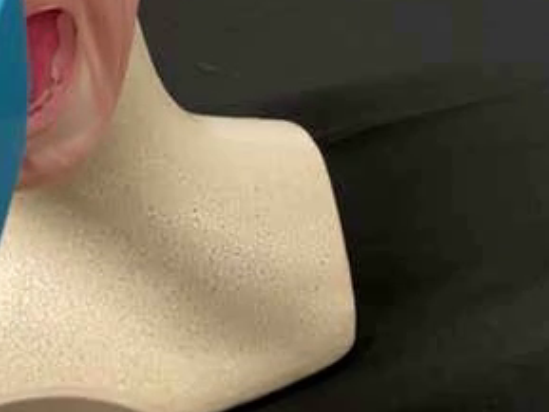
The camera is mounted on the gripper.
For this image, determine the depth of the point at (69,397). roughly 30.2 centimetres
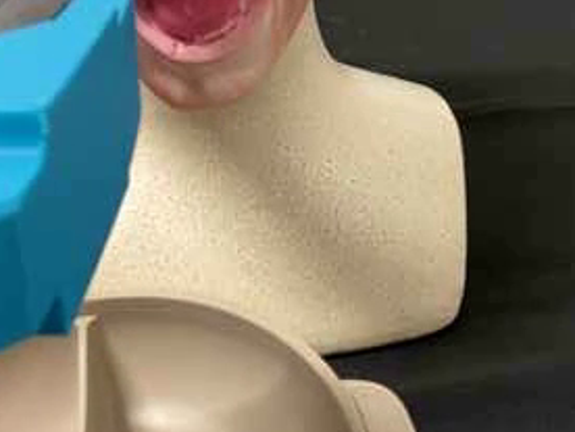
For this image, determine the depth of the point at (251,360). roughly 33.2 centimetres
